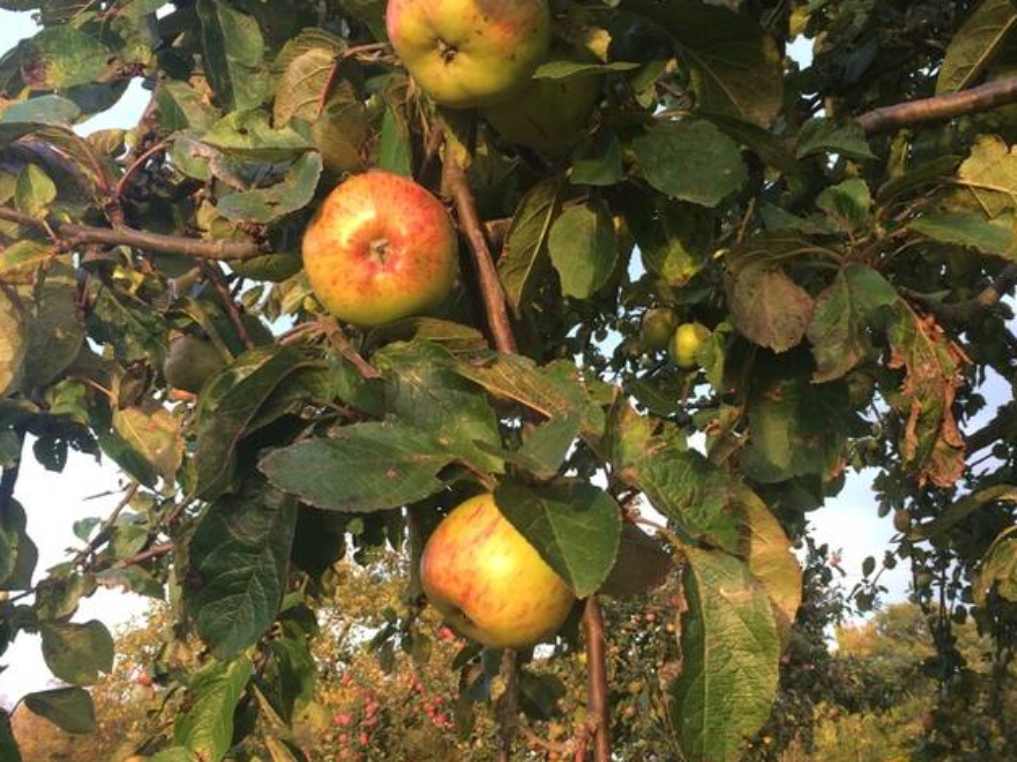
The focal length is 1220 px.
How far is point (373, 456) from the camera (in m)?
0.474
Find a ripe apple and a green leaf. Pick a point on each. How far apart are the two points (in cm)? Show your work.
Ripe apple: at (492, 579), depth ≈ 52.3 cm
Green leaf: at (722, 659), depth ≈ 47.3 cm
Gap in the image plane ≈ 9.4 cm
Depth gap = 52.3 − 47.3 = 5.0 cm
Distance = √(gap in the image plane² + depth gap²) = √(9.4² + 5.0²) = 10.6 cm
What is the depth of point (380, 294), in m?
0.586
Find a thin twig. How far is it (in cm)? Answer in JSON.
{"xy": [128, 237], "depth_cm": 63.6}
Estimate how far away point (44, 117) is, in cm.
66.5
